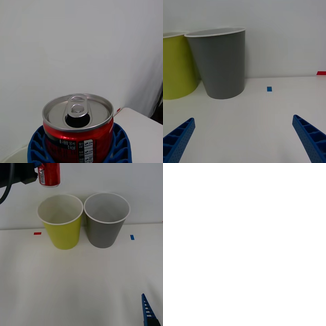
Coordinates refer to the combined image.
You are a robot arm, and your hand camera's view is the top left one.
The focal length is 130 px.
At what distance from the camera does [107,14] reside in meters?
0.447

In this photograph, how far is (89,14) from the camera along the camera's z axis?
0.398 metres

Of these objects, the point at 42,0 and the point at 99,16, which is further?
the point at 99,16

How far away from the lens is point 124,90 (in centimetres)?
76.6

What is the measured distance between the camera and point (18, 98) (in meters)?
0.334

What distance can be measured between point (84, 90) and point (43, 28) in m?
0.276

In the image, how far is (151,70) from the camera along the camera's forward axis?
1.001 metres

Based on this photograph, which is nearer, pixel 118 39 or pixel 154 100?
pixel 118 39

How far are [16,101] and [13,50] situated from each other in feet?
0.411

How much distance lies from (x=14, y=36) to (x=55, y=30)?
0.338 feet

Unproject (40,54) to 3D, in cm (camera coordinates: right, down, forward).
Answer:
(-10.2, -6.9, 33.4)

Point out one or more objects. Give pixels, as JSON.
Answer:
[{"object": "red can", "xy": [79, 130]}]

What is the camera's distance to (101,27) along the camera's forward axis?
0.455 m

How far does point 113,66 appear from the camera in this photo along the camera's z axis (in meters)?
0.596

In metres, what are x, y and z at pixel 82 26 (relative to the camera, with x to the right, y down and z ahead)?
(0.004, -0.164, 0.396)

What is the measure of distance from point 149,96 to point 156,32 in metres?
0.605

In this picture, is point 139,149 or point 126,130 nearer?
point 139,149

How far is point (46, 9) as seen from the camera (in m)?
0.303
